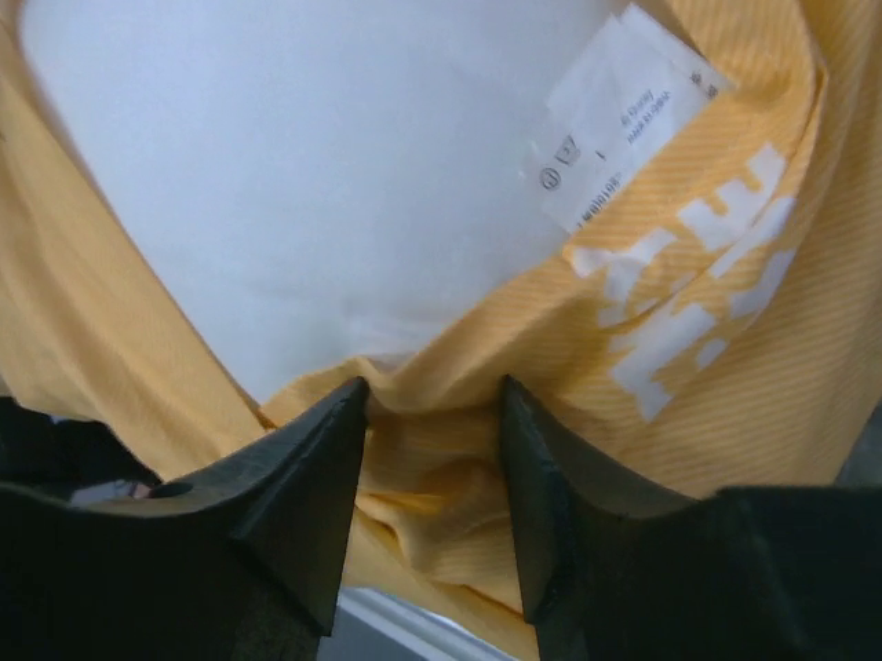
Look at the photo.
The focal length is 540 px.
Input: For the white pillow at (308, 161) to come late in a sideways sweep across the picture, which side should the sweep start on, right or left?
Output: right
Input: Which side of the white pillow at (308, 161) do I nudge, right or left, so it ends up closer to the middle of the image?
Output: left
